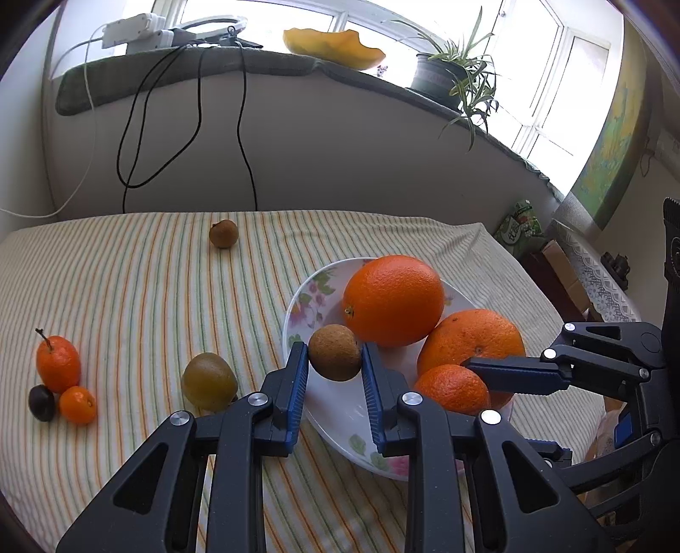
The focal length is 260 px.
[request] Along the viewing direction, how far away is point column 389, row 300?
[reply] The estimated depth of point column 389, row 300 from the camera is 153 mm.
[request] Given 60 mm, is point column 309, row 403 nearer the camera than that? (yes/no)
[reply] no
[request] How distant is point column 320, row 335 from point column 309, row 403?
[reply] The Euclidean distance from point column 309, row 403 to point column 320, row 335 measures 36 mm.
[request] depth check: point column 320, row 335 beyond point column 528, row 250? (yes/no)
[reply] no
